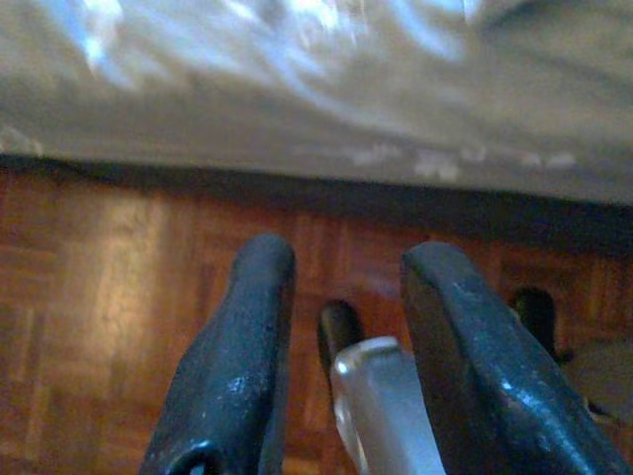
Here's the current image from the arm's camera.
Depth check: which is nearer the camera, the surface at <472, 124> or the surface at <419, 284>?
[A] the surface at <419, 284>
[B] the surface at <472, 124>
A
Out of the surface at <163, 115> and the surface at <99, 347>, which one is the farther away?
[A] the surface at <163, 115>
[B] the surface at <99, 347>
B
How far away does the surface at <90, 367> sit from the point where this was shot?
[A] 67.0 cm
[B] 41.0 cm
A
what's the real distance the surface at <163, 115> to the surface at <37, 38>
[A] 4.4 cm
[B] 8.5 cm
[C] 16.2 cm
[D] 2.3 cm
B
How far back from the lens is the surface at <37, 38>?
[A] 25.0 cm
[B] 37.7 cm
A
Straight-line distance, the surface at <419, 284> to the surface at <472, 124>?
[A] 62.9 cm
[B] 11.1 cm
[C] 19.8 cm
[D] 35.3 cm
C
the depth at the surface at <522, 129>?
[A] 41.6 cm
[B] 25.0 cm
B
